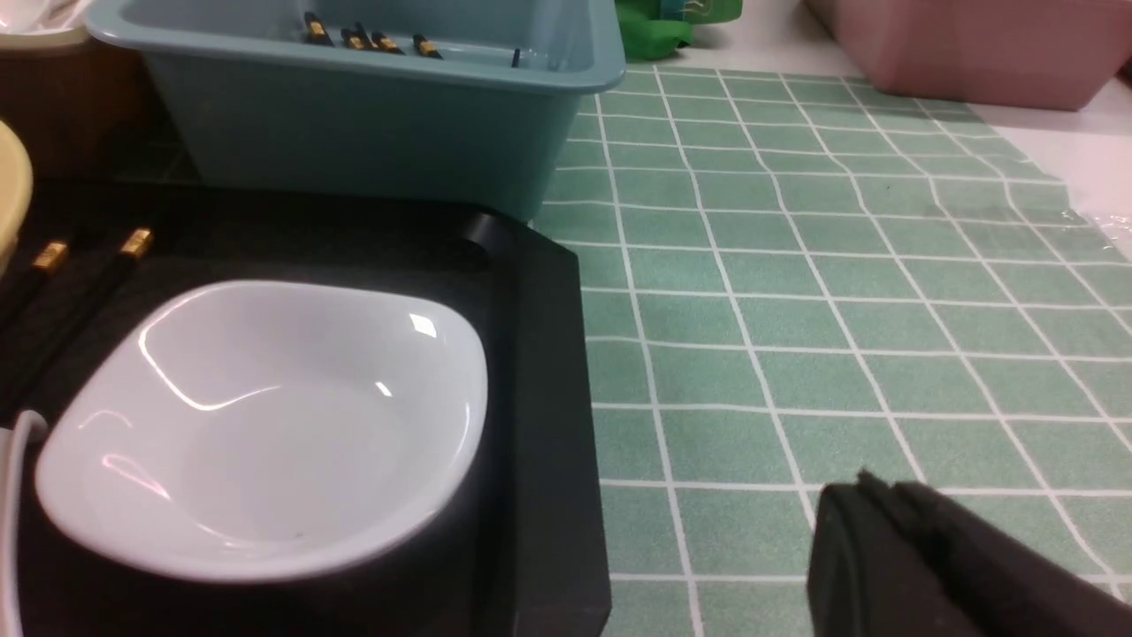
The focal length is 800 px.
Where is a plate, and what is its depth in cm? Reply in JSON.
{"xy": [265, 416], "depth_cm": 29.4}
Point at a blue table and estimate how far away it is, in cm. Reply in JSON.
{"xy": [797, 309], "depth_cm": 39.1}
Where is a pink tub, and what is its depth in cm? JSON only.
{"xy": [973, 43], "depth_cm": 59.8}
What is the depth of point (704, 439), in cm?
31.5
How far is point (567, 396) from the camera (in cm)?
28.3
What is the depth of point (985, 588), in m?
0.085
